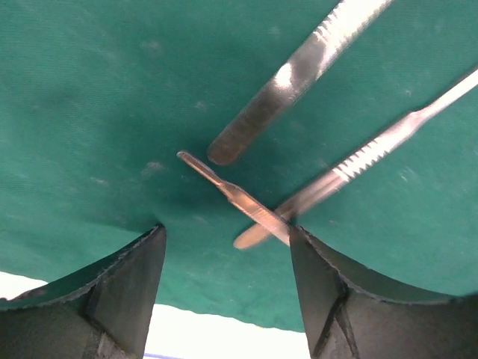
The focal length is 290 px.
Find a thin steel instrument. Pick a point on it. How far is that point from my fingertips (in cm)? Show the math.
Where the fingertips would meet: at (227, 230), depth: about 14.8 cm
Thin steel instrument: at (352, 15), depth: about 8.5 cm
Ahead = object depth - fingertip depth = 8.5 - 14.8 = -6.3 cm
Right of the fingertips: about 4.1 cm
Down from the fingertips: about -7.4 cm
Straight-line distance = sqrt(ahead^2 + right^2 + down^2) = sqrt((-6.3)^2 + 4.1^2 + (-7.4)^2) = 10.5 cm
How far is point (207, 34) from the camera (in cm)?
8.9
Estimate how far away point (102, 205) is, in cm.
13.7
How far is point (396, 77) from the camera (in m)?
0.098
